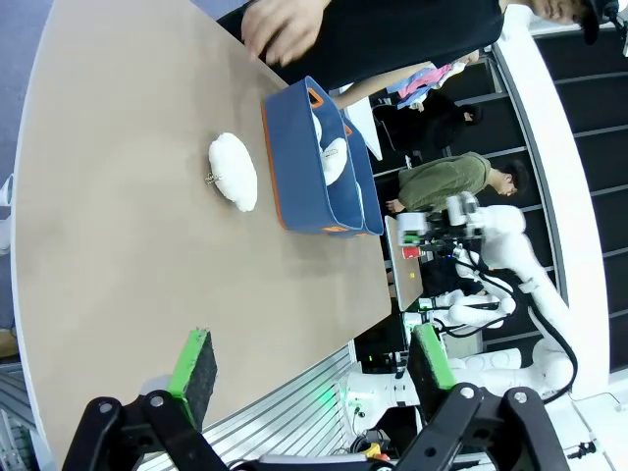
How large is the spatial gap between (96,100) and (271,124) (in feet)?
1.156

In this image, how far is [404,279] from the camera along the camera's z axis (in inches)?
90.13

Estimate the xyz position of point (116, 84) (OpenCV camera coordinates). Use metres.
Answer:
(-0.213, -0.178, 0.334)

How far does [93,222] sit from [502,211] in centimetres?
94.6

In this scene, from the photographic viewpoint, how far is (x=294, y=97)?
1.917 ft

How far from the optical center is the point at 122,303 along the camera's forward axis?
305 mm

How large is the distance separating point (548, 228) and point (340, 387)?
13.284 feet

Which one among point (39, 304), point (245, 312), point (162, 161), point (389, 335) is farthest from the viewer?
point (389, 335)

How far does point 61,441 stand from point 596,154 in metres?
5.033

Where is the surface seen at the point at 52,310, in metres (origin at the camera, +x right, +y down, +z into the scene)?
(-0.205, 0.054, 0.233)

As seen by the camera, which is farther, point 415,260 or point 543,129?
point 543,129

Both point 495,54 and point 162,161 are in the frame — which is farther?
point 495,54

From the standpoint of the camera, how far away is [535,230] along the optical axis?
12.666ft

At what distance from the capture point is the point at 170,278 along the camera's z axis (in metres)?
0.377

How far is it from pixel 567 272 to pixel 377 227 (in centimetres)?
395.2

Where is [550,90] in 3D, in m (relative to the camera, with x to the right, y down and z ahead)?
(3.159, -1.966, 3.525)

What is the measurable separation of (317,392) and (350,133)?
2.278ft

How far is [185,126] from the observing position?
440 millimetres

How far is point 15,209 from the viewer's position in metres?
0.213

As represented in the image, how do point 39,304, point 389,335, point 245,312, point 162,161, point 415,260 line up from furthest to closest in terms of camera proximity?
point 415,260, point 389,335, point 245,312, point 162,161, point 39,304

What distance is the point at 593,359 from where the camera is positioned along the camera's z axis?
10.565ft

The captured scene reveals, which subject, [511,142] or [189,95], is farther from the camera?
[511,142]

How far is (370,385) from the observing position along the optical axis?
1054mm
